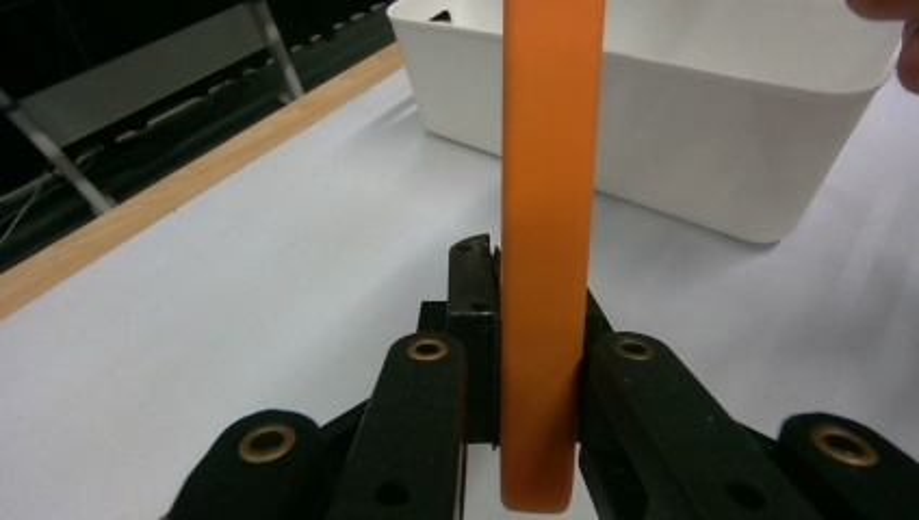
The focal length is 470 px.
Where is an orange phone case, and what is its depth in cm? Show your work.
Location: (553, 27)
Edges: (504, 254), (586, 257)
Size in the image = √((586 − 504)² + (257 − 254)²) = 82 px
Actual size ≈ 1.3 cm
Depth = focal length × actual size / size in the image = 470 × 1.3 / 82 = 7.5 cm
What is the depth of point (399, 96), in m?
0.429
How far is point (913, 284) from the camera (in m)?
0.225
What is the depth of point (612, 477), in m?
0.072
